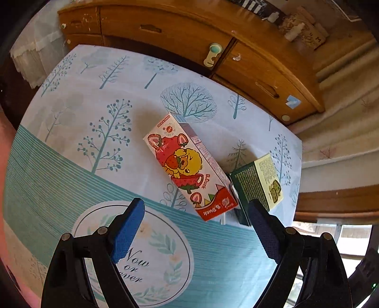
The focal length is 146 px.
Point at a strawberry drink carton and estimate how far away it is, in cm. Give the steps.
Location: (188, 166)
Opposite edges: (158, 122), (224, 212)
Apparent size = sqrt((224 - 158)^2 + (212 - 122)^2) = 112 px
Real size: about 12.7 cm
Distance = focal length * real size / apparent size = 146 * 12.7 / 112 = 16.6 cm
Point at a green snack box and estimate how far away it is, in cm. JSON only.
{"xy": [258, 183], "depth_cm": 19.5}
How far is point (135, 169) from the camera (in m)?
0.185
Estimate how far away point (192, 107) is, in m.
0.221
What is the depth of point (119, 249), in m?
0.064
